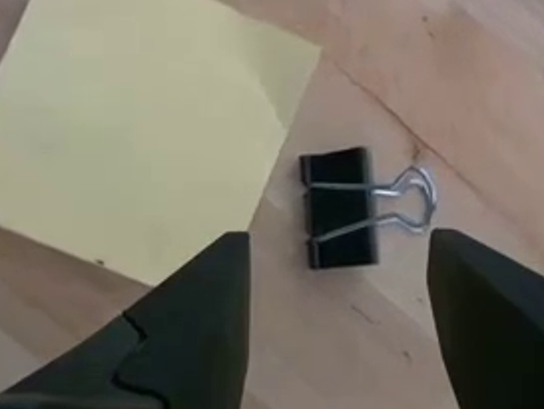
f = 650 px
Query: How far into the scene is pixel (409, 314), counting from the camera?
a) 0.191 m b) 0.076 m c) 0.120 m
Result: a
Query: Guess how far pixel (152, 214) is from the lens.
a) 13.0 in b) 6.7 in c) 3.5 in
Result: b
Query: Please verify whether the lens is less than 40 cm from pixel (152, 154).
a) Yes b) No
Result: a
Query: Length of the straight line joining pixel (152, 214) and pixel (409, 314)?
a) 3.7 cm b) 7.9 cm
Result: b
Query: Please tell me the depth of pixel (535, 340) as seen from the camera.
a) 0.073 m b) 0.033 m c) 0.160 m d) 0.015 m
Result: a
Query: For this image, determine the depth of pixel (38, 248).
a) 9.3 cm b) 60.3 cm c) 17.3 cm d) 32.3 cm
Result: c
